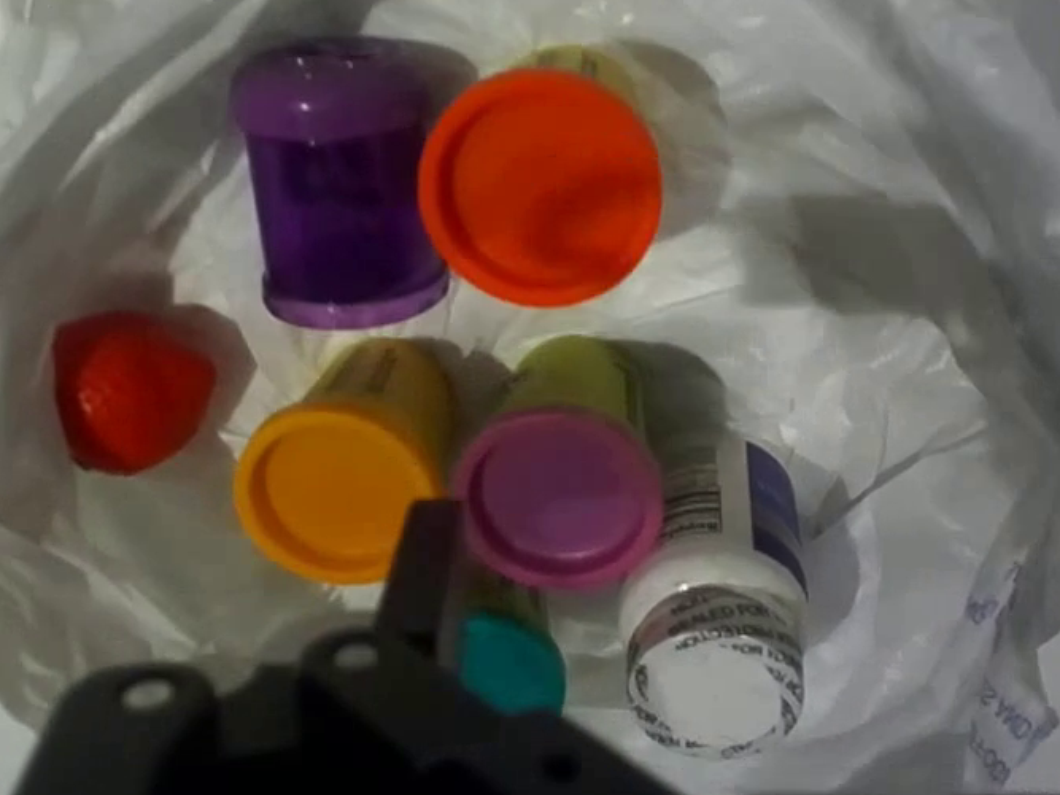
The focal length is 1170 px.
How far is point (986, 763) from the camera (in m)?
0.261
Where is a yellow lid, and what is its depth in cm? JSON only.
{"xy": [334, 479], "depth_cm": 28.4}
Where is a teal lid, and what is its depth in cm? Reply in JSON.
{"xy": [510, 662], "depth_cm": 29.9}
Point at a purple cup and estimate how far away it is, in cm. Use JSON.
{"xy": [326, 93], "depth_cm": 24.9}
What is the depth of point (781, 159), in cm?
27.9
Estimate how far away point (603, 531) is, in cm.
28.2
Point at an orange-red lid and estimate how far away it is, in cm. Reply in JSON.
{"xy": [537, 156], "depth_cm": 24.0}
